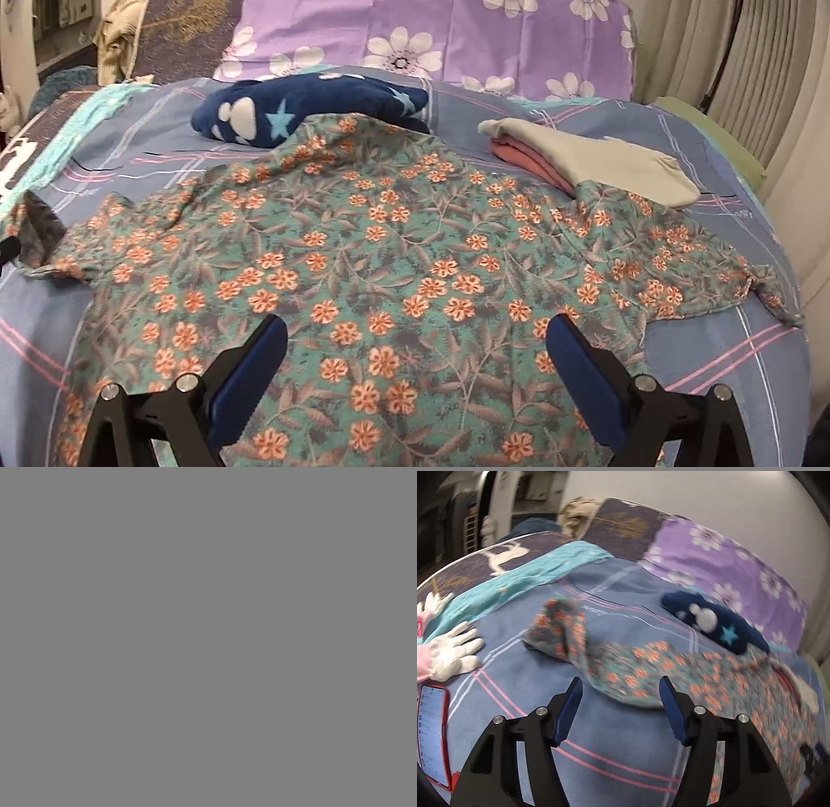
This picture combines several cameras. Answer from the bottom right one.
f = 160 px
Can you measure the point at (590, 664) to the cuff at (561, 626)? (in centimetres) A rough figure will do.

That's roughly 7 centimetres.

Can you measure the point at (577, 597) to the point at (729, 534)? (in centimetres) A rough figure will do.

That's roughly 115 centimetres.

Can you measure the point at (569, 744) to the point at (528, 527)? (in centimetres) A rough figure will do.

That's roughly 111 centimetres.

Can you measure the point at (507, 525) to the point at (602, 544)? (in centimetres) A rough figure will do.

That's roughly 209 centimetres.

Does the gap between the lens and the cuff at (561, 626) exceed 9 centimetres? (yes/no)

yes

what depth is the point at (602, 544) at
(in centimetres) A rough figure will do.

Estimated at 93 centimetres.

